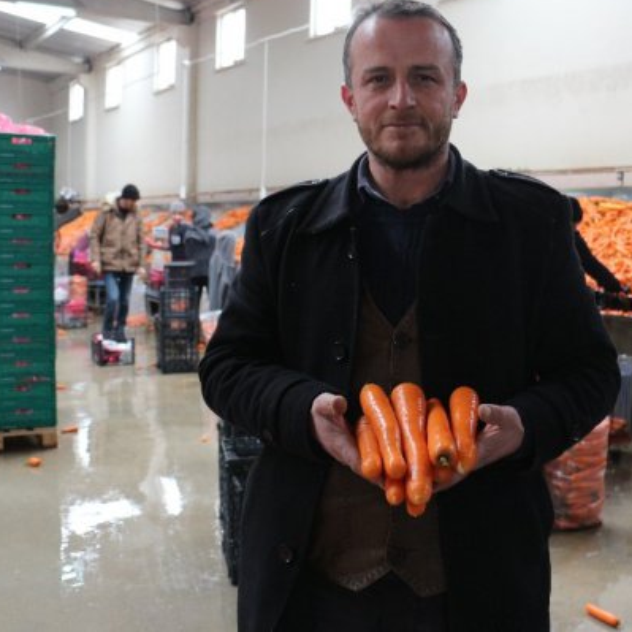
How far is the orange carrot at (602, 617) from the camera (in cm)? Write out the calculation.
Endpoints: (584, 606), (620, 626)
Actual size ≈ 17.8 cm
Size in the image = √((620 - 584)² + (626 - 606)²) = 41 px
Focal length ≈ 800 px
Distance = focal length · actual size / size in the image = 800 · 17.8 / 41 = 347.3 cm
